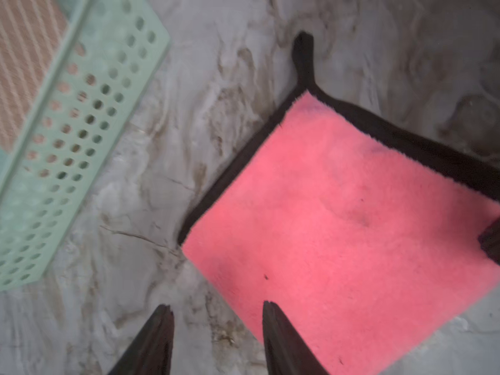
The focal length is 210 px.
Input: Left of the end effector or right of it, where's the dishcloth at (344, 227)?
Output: right
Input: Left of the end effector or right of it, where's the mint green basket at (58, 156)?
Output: left
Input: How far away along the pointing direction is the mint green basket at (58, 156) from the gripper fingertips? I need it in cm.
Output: 11.0 centimeters
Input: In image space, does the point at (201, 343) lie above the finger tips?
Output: no
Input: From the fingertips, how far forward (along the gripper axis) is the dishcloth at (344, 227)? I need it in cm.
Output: 5.1 centimeters
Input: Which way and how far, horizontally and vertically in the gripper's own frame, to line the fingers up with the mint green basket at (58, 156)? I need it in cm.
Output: 13.8 centimeters left, then 3.2 centimeters up
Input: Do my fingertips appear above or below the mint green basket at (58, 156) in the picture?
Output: below
